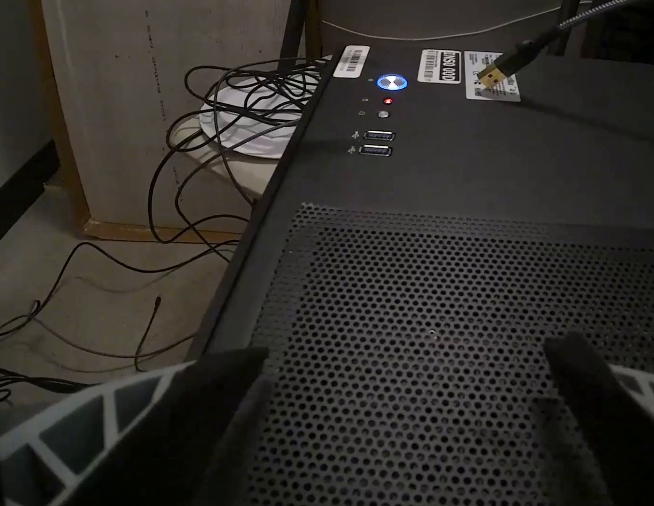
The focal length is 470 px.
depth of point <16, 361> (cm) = 99.3
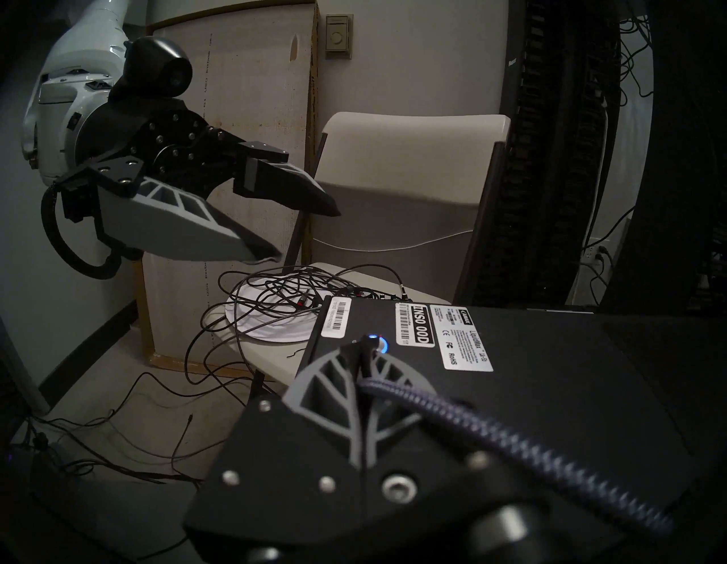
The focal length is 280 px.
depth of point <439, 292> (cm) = 110.4
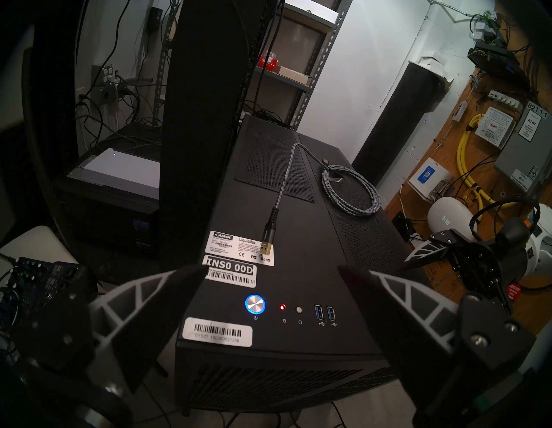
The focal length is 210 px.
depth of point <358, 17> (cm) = 119.6
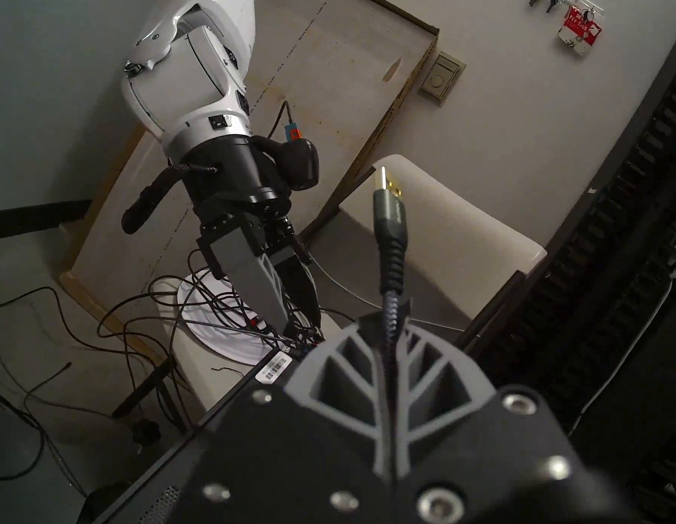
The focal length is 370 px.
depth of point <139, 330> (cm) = 112.6
